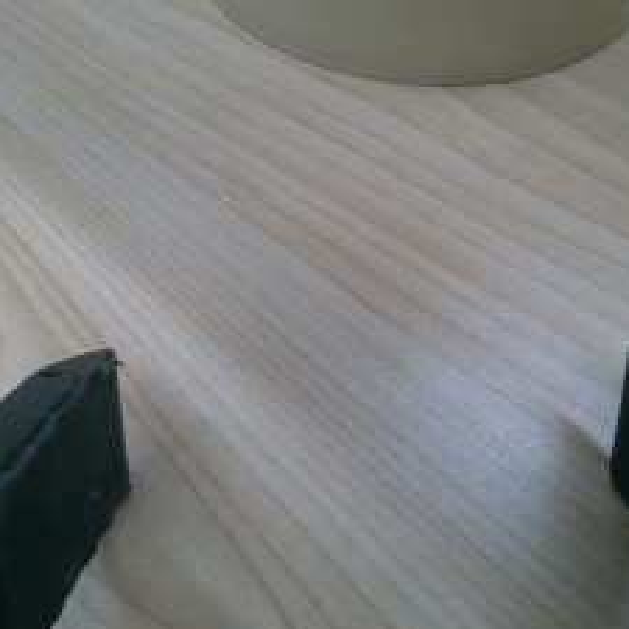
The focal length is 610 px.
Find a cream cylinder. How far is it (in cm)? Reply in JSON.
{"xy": [443, 43], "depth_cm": 13.8}
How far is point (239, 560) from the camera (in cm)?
9.5
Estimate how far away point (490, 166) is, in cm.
13.5
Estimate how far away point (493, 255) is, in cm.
12.3
